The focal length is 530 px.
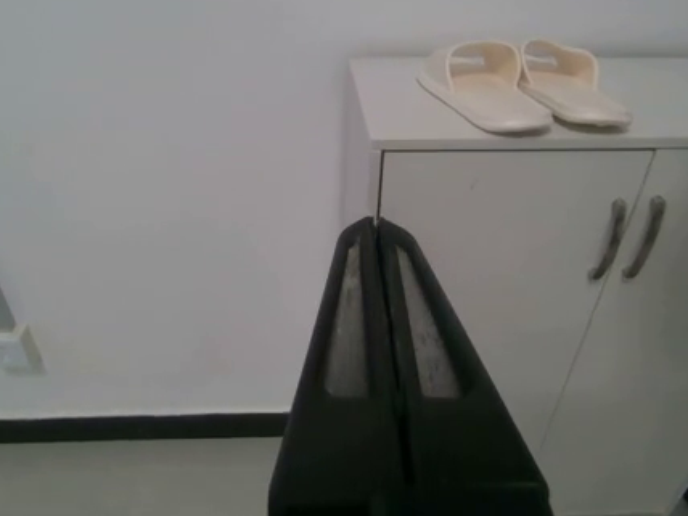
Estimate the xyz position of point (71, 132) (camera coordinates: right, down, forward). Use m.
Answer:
(-0.325, -0.149, 0.613)

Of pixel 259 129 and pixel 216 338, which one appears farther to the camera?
pixel 216 338

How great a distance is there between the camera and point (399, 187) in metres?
0.406

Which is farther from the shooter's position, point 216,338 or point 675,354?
point 216,338

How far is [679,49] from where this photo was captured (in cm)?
64.0

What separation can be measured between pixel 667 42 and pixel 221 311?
2.243 ft

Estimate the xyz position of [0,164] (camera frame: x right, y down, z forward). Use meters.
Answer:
(-0.421, -0.114, 0.627)

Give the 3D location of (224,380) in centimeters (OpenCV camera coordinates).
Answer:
(-20.0, 20.2, 86.4)

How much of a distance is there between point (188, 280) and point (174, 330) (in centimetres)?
9.9

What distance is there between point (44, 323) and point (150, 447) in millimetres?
295

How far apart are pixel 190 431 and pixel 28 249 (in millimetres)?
413

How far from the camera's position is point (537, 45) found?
18.61 inches

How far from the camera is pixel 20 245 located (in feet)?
2.265

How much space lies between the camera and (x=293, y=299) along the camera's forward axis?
781 mm

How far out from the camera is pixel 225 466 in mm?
893

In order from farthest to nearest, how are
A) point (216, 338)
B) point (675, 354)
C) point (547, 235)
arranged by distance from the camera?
1. point (216, 338)
2. point (675, 354)
3. point (547, 235)

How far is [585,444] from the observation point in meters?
0.646

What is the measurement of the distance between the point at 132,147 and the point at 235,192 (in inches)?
5.30

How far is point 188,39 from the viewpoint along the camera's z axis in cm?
57.1

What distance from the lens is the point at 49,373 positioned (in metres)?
0.823

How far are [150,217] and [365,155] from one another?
392 millimetres

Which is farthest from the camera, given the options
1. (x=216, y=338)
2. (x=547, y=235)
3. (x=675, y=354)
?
(x=216, y=338)

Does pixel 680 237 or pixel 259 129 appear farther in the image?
pixel 259 129
